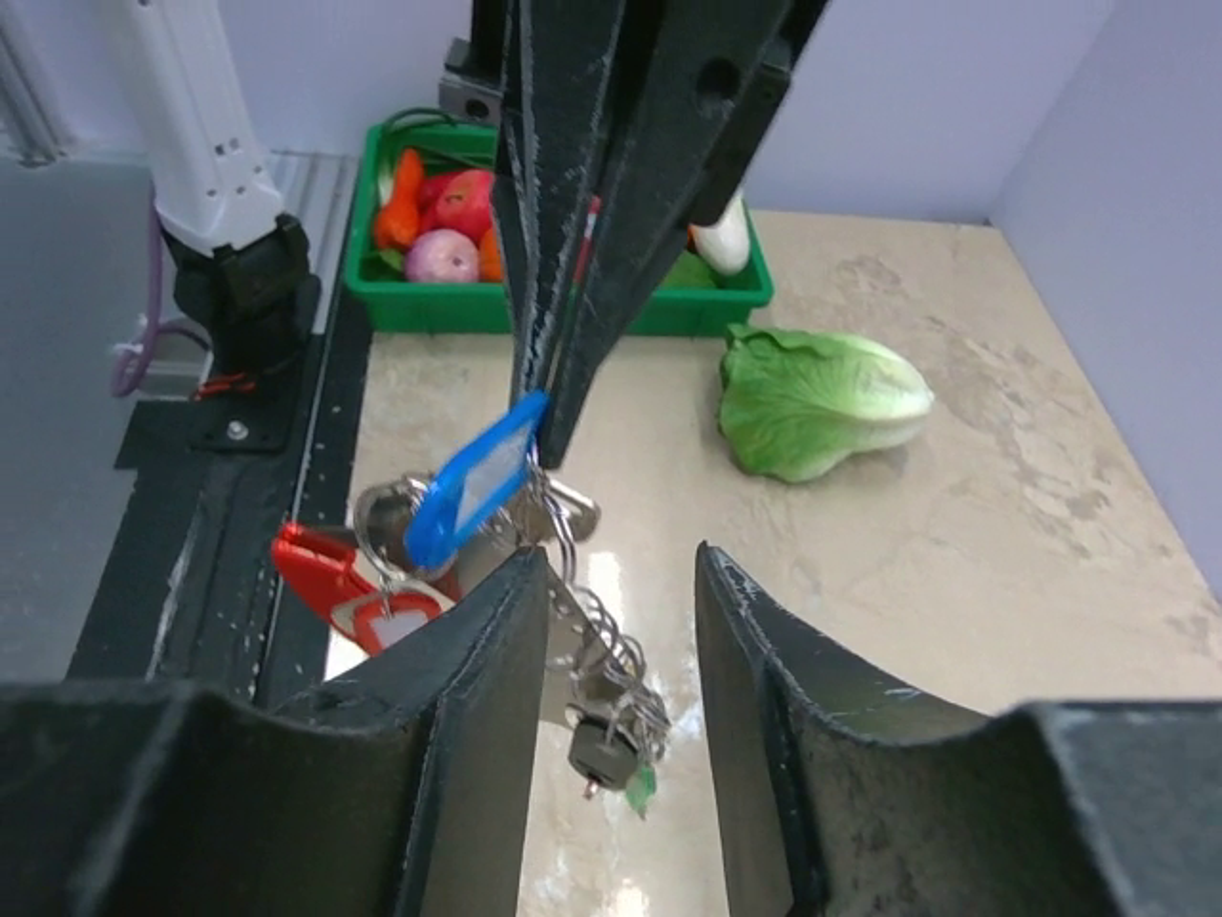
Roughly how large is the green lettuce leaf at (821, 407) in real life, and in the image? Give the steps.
Physical span ≈ 16.8 cm
Endpoints: (722, 400), (927, 415)
Span in pixels = √((927 − 722)² + (415 − 400)²) = 206 px
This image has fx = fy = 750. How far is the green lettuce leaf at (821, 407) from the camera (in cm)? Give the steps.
Distance from the camera = focal length × physical span / span in pixels = 750 × 16.8 / 206 = 61.2 cm
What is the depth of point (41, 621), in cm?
47.4
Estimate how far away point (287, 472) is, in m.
0.569
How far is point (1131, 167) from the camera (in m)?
0.715
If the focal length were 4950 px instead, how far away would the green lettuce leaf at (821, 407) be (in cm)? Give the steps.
Distance from the camera = focal length × physical span / span in pixels = 4950 × 16.8 / 206 = 403.7 cm
